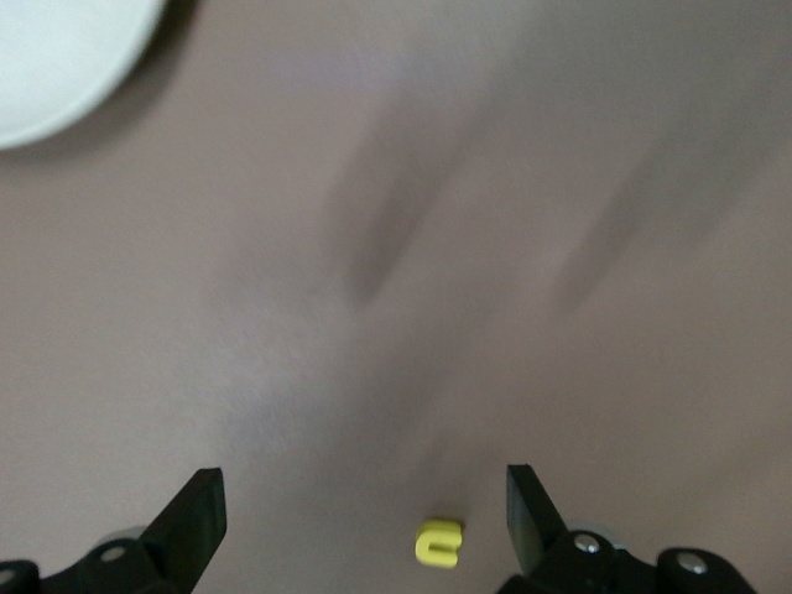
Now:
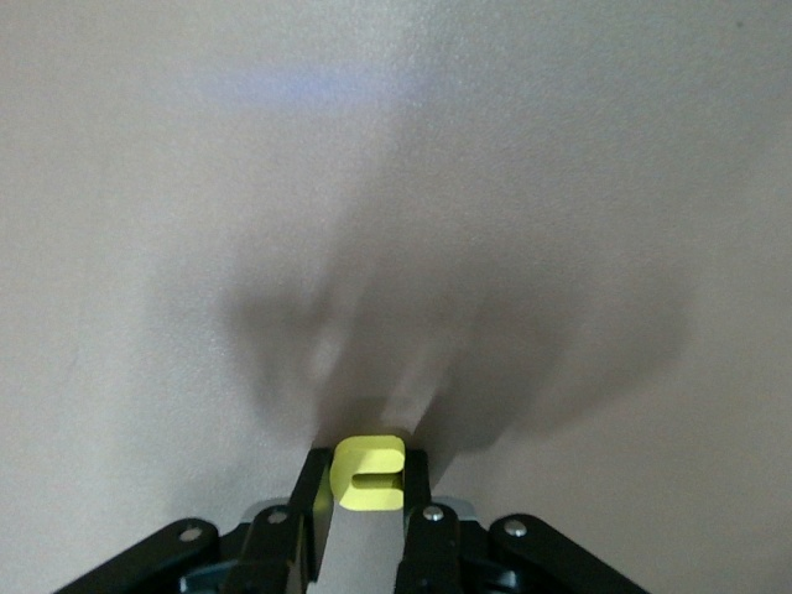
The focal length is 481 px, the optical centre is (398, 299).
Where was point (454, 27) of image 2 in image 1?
[511, 331]
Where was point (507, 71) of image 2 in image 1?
[535, 355]
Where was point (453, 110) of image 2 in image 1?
[502, 368]
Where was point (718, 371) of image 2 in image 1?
[626, 519]
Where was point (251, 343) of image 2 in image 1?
[362, 461]
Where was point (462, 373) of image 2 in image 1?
[479, 495]
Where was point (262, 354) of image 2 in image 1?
[367, 467]
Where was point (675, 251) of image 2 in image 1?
[611, 454]
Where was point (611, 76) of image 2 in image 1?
[590, 366]
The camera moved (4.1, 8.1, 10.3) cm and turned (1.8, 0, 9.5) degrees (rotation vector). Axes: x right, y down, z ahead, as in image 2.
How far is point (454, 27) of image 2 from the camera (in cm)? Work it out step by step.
In image 1: (511, 331)
Lens distortion: small
Corrected for the turn = (511, 331) rotated by (-1.8, 0, -9.5) degrees = (516, 327)
Shift in y = 327 - 27 = 300 px
Pixels from centre = 327 - 299 = 28 px
Depth = (focal length * move down - pixels from centre * move ahead) / shift = (481 * 8.1 - 28 * 10.3) / 300 = (3896.1 - 288.4) / 300 = 3607.7 / 300 = 12.0 cm
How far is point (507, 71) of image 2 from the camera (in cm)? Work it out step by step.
In image 1: (535, 355)
Lens distortion: small
Corrected for the turn = (535, 355) rotated by (-1.8, 0, -9.5) degrees = (544, 347)
Shift in y = 347 - 71 = 276 px
Pixels from centre = 347 - 299 = 48 px
Depth = (focal length * move down - pixels from centre * move ahead) / shift = (481 * 8.1 - 48 * 10.3) / 276 = (3896.1 - 494.4) / 276 = 3401.7 / 276 = 12.3 cm
